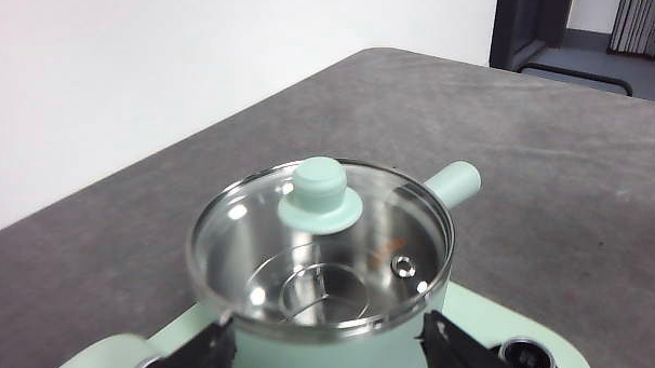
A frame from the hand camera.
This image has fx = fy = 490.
remaining TCP advance to the steamer at (321, 366) (cm): 9.9
the steamer at (321, 366) alignment move from the tool axis (cm): left: 0.5 / down: 8.9
